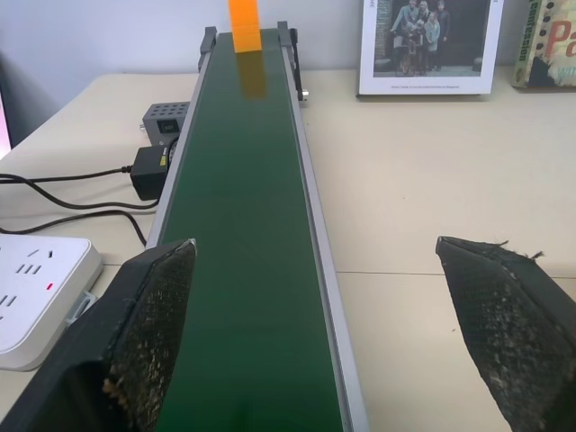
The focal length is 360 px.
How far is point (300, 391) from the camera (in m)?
0.131
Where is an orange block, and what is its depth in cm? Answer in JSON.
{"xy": [245, 22], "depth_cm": 42.0}
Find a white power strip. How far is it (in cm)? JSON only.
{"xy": [49, 274], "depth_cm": 24.1}
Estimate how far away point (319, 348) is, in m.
0.143
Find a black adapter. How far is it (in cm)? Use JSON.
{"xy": [148, 171], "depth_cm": 32.5}
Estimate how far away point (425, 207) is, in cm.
30.7
